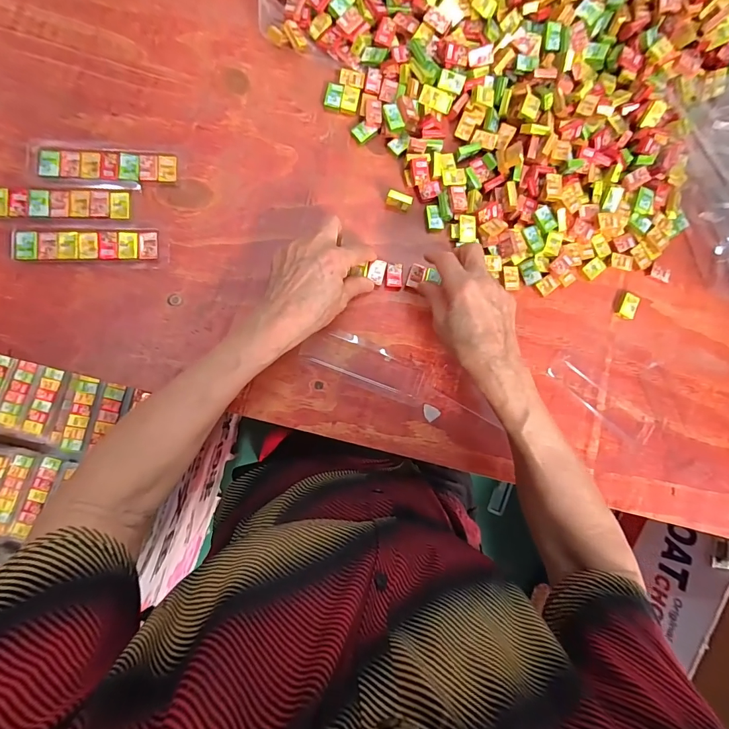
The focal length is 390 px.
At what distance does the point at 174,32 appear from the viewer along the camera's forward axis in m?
0.397

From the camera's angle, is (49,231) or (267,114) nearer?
(49,231)

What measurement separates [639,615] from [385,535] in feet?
0.593

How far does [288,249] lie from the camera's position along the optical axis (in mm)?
341

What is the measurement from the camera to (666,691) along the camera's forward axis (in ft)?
0.720

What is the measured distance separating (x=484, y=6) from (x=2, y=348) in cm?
58.5

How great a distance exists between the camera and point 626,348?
436mm

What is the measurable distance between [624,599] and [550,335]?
0.813 feet

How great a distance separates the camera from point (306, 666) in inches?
8.48

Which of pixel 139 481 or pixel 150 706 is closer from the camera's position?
pixel 150 706

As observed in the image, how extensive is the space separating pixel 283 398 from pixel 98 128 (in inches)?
12.45

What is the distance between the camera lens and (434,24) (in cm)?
40.4

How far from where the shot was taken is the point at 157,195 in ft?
1.239

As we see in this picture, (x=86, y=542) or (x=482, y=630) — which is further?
(x=482, y=630)

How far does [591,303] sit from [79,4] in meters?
0.606

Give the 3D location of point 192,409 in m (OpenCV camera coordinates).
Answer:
(-0.131, 0.034, 0.297)

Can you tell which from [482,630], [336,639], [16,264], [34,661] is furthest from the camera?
[16,264]

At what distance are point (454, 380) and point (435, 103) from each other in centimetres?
29.1

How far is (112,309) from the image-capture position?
0.370m

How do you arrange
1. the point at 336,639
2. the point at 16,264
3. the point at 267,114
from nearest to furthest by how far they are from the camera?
the point at 336,639, the point at 16,264, the point at 267,114

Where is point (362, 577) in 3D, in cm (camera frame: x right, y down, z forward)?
(-0.1, 15.0, 27.5)

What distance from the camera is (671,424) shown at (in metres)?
0.437

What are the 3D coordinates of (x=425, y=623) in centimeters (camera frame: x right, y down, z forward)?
(4.1, 17.4, 26.4)
